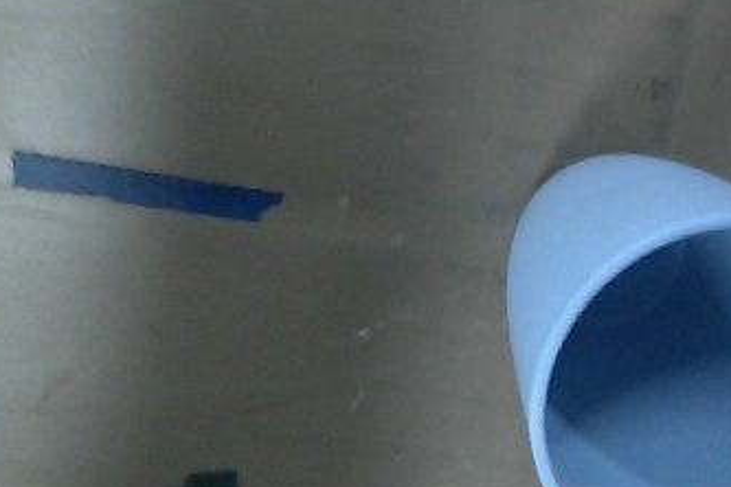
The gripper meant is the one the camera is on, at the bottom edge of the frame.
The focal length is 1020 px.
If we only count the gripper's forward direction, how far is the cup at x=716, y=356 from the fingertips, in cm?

11.2 cm ahead.

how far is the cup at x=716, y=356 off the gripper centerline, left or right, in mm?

55 mm to the right, more or less.

